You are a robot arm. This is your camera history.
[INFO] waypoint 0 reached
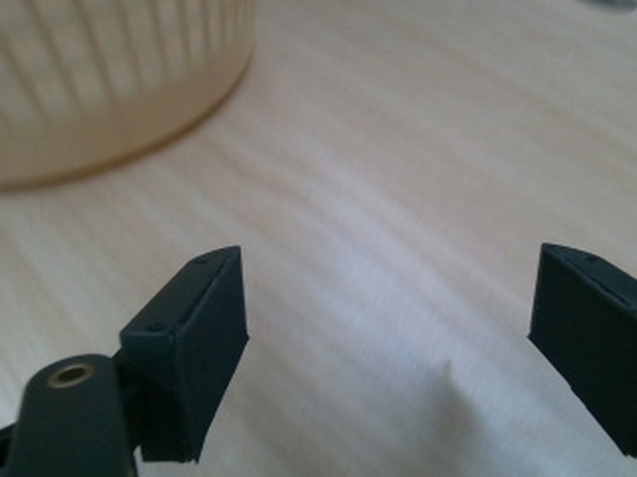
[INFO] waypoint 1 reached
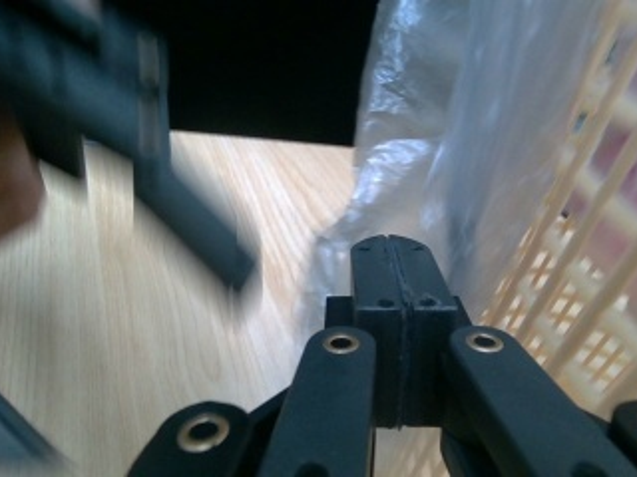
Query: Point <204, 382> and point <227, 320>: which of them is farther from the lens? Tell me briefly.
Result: Point <227, 320>.
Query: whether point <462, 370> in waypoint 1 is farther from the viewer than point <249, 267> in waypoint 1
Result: no
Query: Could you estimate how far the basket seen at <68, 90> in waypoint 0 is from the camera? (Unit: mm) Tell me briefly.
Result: Approximately 135 millimeters.
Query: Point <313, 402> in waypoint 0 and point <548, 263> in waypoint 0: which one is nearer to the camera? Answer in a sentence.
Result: That would be point <548, 263> in waypoint 0.
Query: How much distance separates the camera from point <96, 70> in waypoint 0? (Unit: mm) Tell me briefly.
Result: Maybe 135 millimeters.
